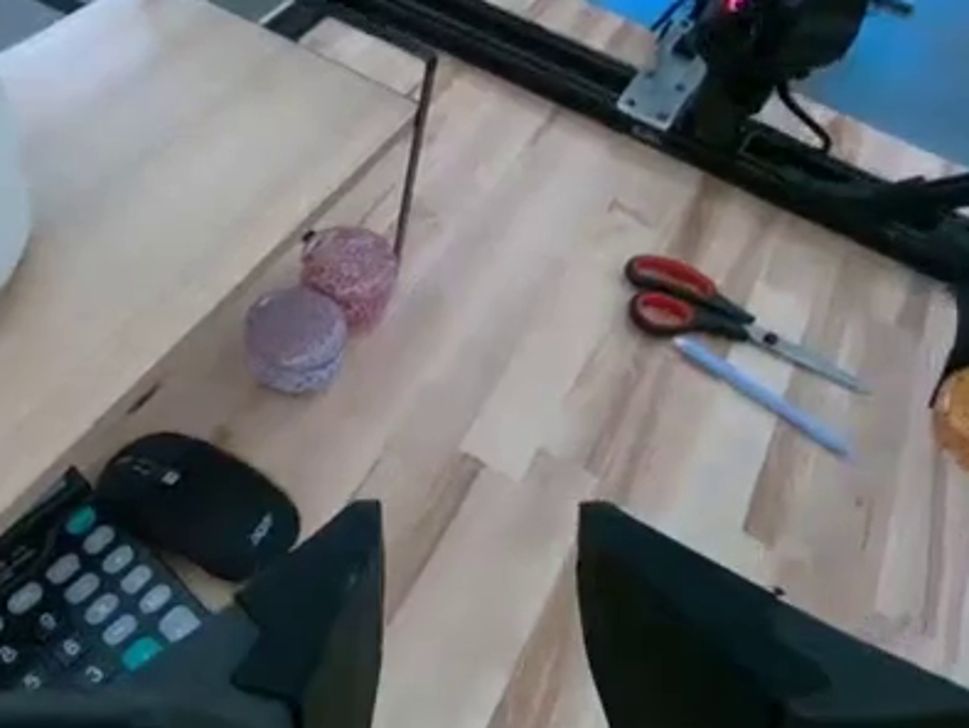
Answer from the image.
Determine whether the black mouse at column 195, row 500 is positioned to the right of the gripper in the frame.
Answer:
no
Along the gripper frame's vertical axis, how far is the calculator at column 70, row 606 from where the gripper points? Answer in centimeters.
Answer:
17.1 cm down
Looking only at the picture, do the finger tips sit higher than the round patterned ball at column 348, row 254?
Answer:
no
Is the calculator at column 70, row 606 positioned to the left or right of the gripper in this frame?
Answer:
left
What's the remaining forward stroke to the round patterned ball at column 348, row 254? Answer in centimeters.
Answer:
42.9 cm
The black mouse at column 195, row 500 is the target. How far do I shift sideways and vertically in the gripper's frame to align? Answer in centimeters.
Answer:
12.8 cm left, 14.1 cm down
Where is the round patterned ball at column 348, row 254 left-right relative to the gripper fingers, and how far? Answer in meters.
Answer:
0.052 m left
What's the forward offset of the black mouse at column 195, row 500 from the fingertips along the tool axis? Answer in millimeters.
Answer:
292 mm
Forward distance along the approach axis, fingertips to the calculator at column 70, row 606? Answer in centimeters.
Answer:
23.6 cm
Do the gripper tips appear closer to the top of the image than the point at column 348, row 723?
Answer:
yes
